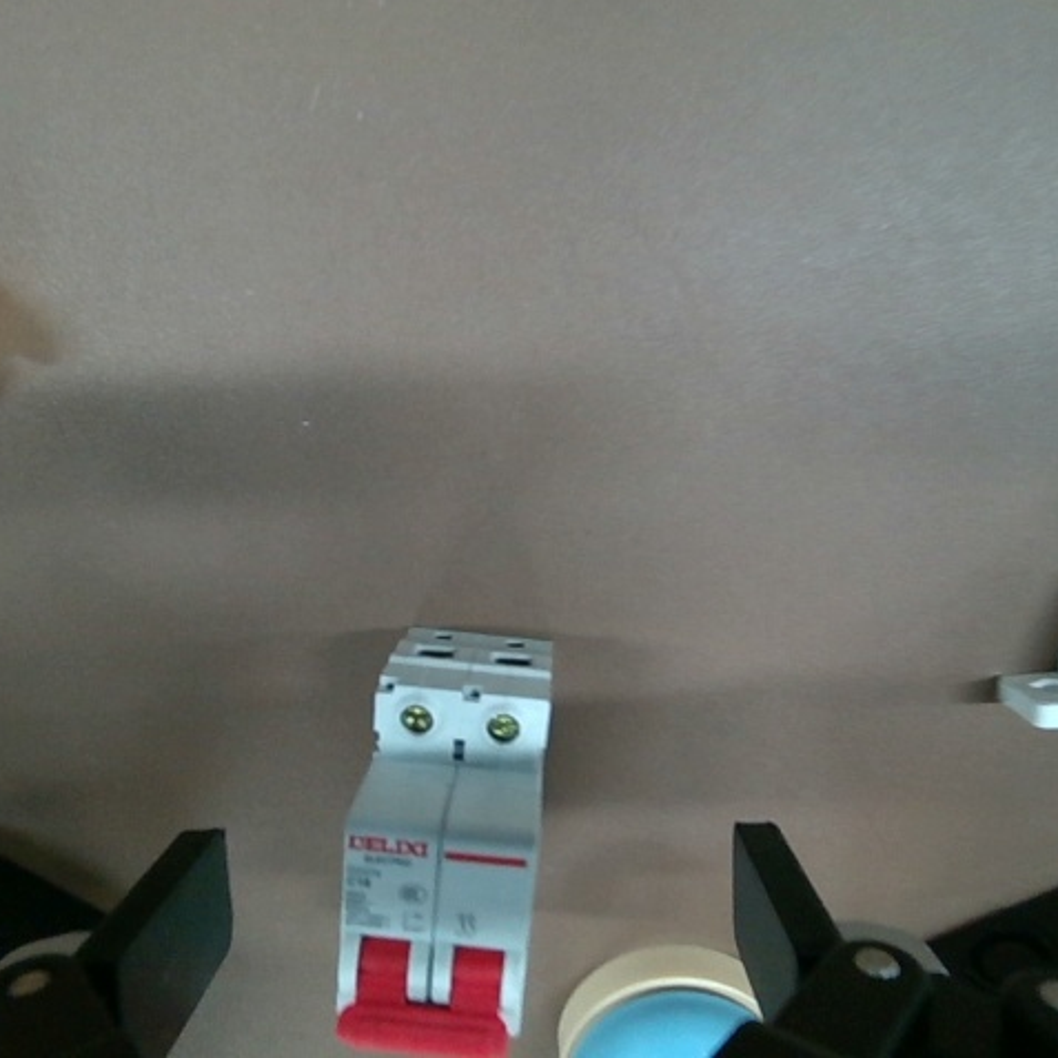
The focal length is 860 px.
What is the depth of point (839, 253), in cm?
19.0
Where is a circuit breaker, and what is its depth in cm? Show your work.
Location: (449, 848)
Edges: (344, 833), (538, 852)
Apparent span = sqrt((538 - 344)^2 + (852 - 833)^2) = 195 px
True span: about 3.6 cm
Depth = focal length * true span / apparent span = 860 * 3.6 / 195 = 15.9 cm
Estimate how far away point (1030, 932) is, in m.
0.220
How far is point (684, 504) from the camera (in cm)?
20.5
